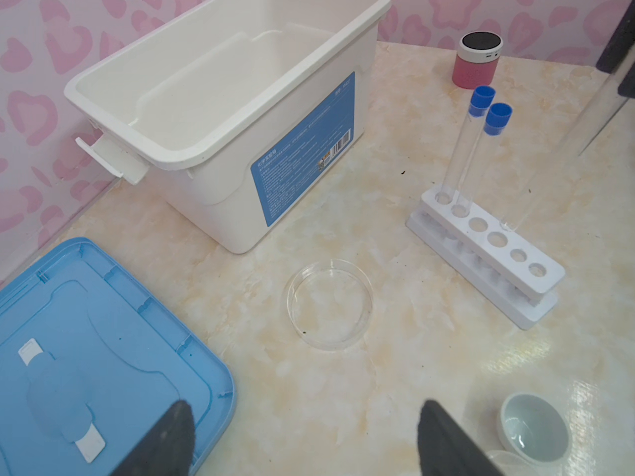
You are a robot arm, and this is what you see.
**Question:** Poking the test tube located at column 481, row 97 so it moves toward the image's vertical centre line: left or right side?
**Answer:** Right

**Question:** From the camera's perspective, should a hand pushing the test tube sideways away from the gripper start on its left or right side?
**Answer:** Left

